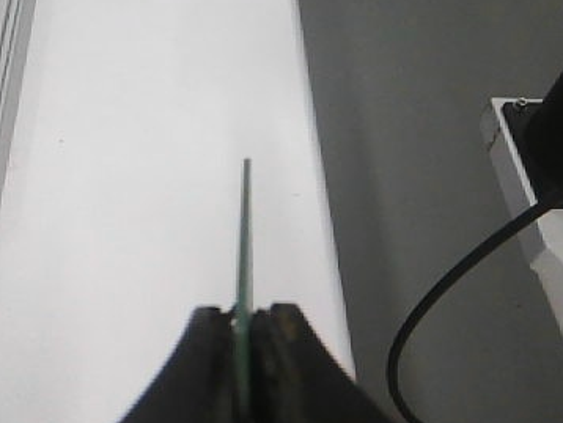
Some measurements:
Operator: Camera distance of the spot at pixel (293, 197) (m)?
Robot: roughly 0.43 m
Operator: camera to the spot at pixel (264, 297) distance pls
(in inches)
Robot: roughly 15 in
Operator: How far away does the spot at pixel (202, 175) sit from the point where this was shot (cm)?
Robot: roughly 43 cm
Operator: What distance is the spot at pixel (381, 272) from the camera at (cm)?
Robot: roughly 124 cm
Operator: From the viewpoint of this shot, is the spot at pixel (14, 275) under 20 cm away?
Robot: no
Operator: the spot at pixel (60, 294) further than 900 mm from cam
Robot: no
